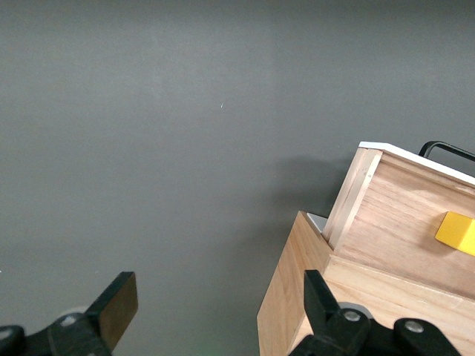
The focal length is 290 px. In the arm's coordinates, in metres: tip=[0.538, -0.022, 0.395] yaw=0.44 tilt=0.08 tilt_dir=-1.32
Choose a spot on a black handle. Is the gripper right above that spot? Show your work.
Black handle: pixel (446, 146)
Where the gripper would land: (238, 177)
Offset right in the image ≈ 0.299 m
Offset up in the image ≈ 0.064 m
Image right, in the arm's axes = (cos(yaw), sin(yaw)) = (cos(0.44), sin(0.44)) = (0.905, 0.426)
Image up, in the arm's axes = (-sin(yaw), cos(yaw)) = (-0.426, 0.905)
Move = offset right × image right + offset up × image up = 0.299 × (0.905, 0.426) + 0.064 × (-0.426, 0.905) = (0.243, 0.185) m
New position = tip + move = (0.538, -0.022) + (0.243, 0.185) = (0.781, 0.163) m
Distance to move = √(0.243² + 0.185²) = 0.305 m
Lined up (within 0.02 m)? 0.305 ≥ 0.02, so no
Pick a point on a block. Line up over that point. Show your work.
Block: pixel (456, 233)
Where the gripper would land: (238, 177)
Offset right in the image ≈ 0.322 m
Offset up in the image ≈ -0.063 m
Image right, in the arm's axes = (cos(yaw), sin(yaw)) = (cos(0.44), sin(0.44)) = (0.905, 0.426)
Image up, in the arm's axes = (-sin(yaw), cos(yaw)) = (-0.426, 0.905)
Move = offset right × image right + offset up × image up = 0.322 × (0.905, 0.426) + (-0.063) × (-0.426, 0.905) = (0.318, 0.080) m
New position = tip + move = (0.538, -0.022) + (0.318, 0.080) = (0.856, 0.058) m
Distance to move = √(0.318² + 0.080²) = 0.328 m
Lined up before moving (within 0.02 m)? 0.328 ≥ 0.02, so no
